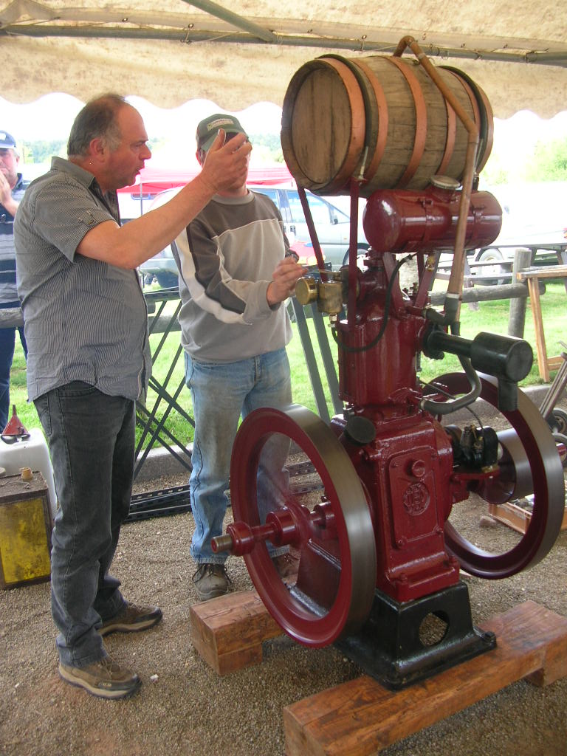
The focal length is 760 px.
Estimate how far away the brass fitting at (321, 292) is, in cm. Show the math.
Edge pixels: (294, 294), (343, 294)
Physical size ≈ 13.2 cm
Size in the image = 343 - 294 = 49 px
Distance = focal length × physical size / size in the image = 760 × 13.2 / 49 = 204.7 cm
